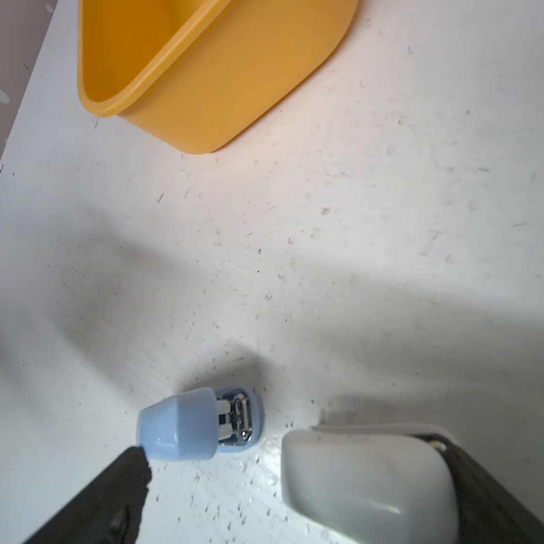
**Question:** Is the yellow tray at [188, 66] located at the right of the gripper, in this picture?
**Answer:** Nope

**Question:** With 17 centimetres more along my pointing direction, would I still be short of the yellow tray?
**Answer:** Nope

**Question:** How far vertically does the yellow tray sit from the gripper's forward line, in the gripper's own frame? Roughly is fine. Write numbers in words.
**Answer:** Up: ten centimetres

